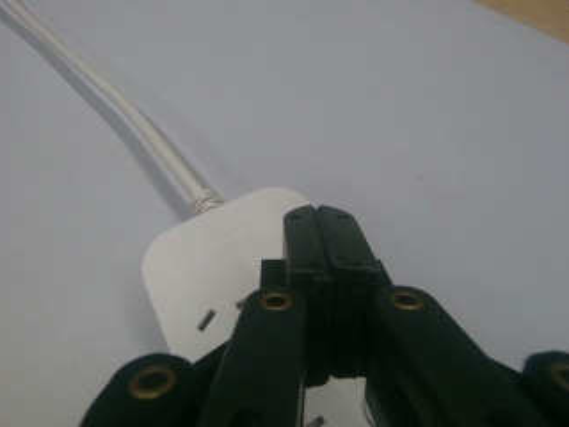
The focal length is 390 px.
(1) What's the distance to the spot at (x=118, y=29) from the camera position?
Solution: 26.4 centimeters
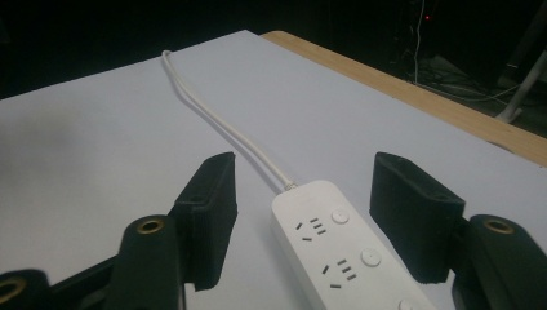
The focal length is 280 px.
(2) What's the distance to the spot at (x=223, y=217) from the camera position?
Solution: 7.9 centimeters
